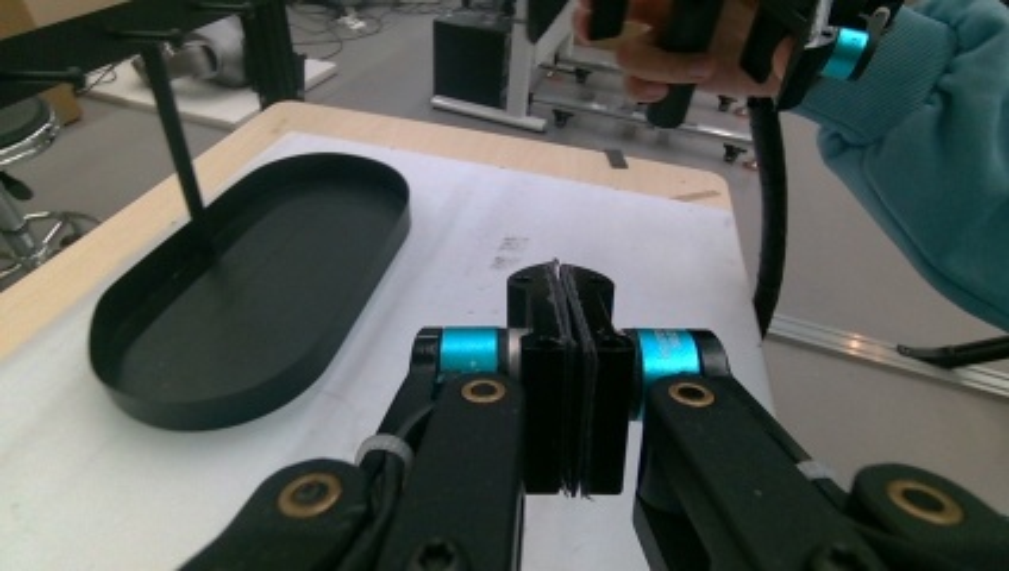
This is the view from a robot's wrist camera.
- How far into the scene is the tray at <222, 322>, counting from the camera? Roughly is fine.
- 37 cm
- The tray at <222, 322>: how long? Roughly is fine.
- 28 cm
